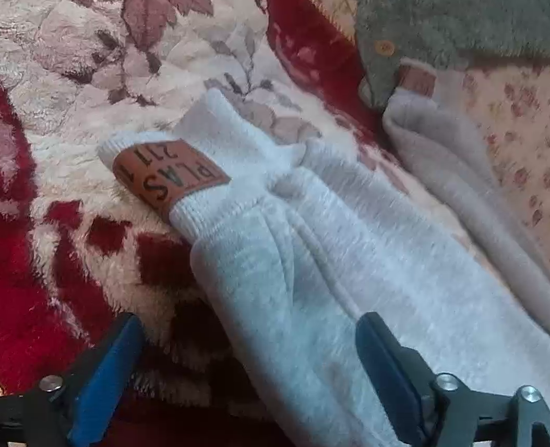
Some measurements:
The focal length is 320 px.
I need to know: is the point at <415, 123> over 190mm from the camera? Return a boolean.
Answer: true
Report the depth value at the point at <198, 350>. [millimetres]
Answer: 117
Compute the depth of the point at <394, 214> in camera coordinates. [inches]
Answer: 7.0
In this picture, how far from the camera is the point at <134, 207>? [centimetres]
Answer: 15.1
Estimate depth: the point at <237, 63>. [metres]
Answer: 0.291
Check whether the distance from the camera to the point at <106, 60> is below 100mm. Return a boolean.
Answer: false
